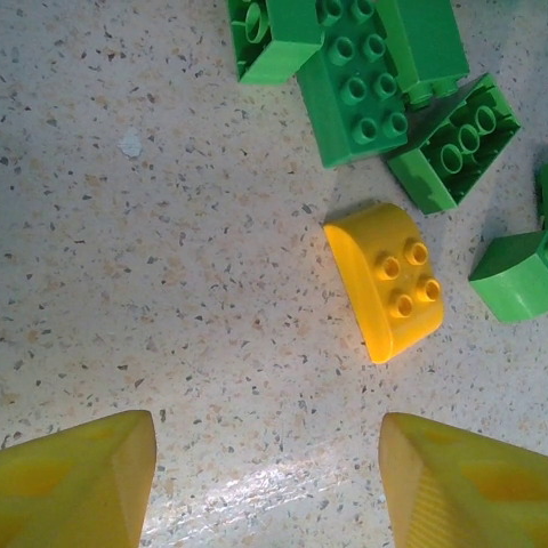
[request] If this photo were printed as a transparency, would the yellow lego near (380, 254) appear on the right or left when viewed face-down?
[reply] Left
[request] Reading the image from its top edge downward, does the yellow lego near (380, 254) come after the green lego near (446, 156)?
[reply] Yes
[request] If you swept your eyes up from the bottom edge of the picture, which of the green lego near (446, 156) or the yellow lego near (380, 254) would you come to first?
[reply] The yellow lego
